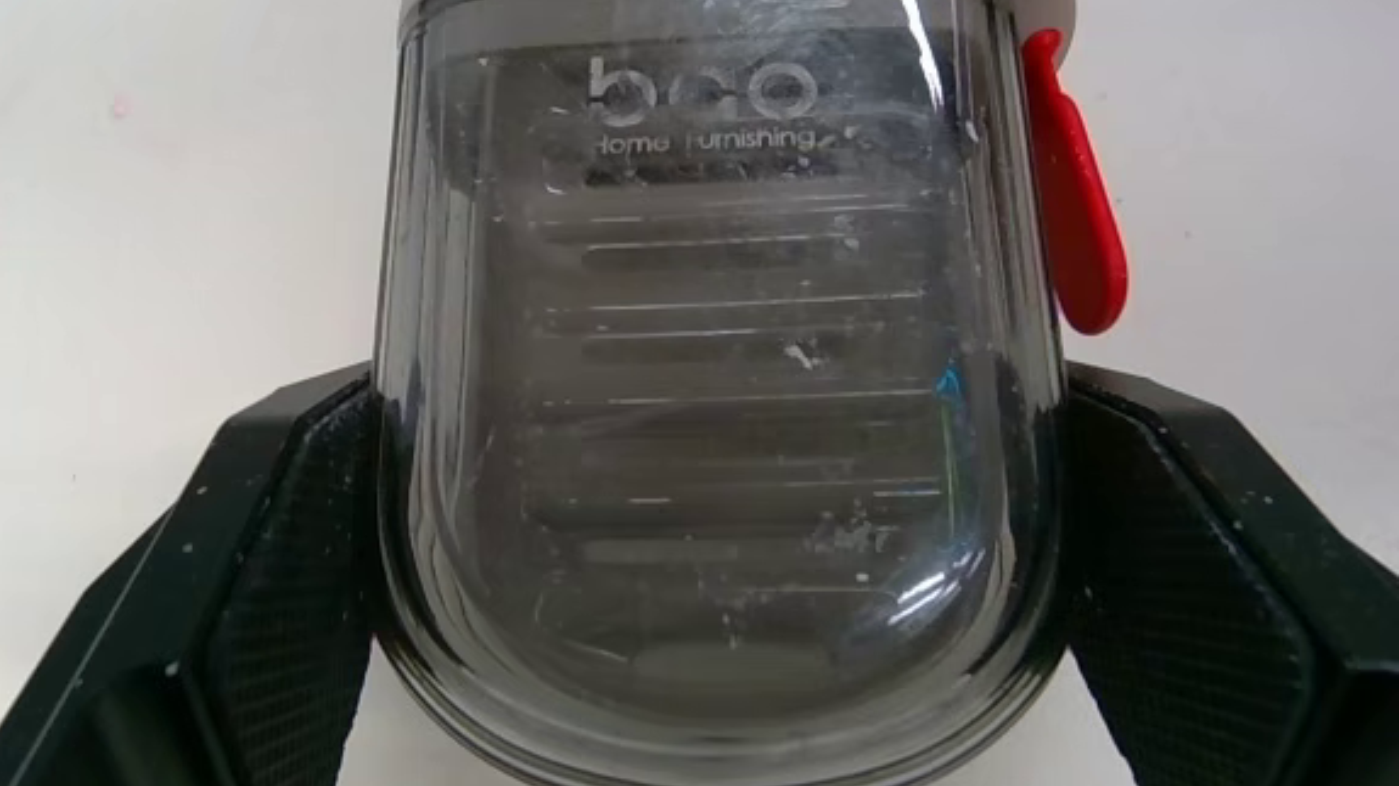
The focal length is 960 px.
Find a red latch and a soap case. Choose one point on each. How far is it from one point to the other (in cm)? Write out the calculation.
Red latch: at (1071, 208), depth ≈ 9.6 cm
Soap case: at (721, 463), depth ≈ 8.2 cm
Offset across the image ≈ 4.4 cm
Depth offset = 9.6 − 8.2 = 1.4 cm
Distance = √(offset across the image² + depth offset²) = √(4.4² + 1.4²) = 4.6 cm
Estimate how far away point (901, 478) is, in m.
0.08
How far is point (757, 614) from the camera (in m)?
0.08
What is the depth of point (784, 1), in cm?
9.2
